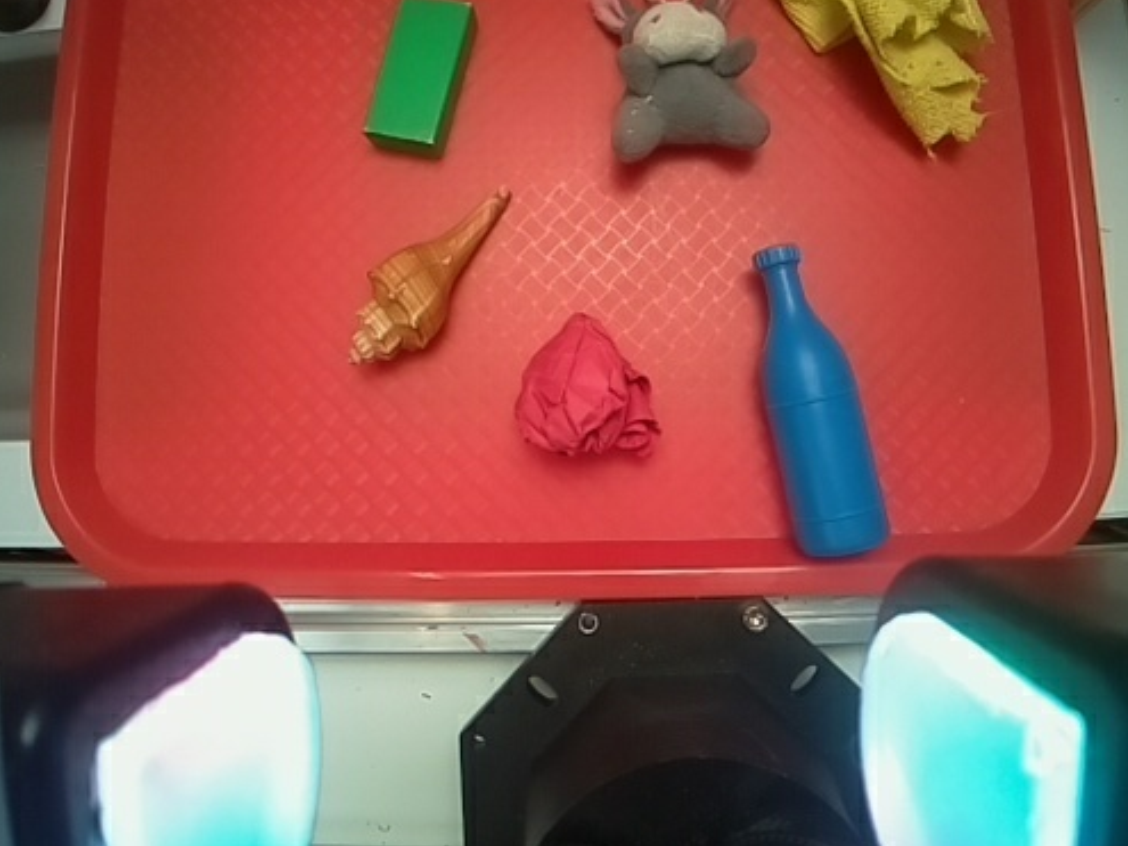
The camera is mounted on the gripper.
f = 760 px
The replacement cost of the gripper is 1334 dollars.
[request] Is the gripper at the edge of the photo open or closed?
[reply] It is open.
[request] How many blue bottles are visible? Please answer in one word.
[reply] One
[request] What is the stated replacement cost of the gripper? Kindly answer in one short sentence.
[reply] The stated replacement cost is 1334 dollars.
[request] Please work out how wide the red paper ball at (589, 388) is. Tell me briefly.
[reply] My estimate is 4.9 centimeters.
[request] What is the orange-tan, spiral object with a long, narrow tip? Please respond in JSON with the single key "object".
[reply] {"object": "seashell"}
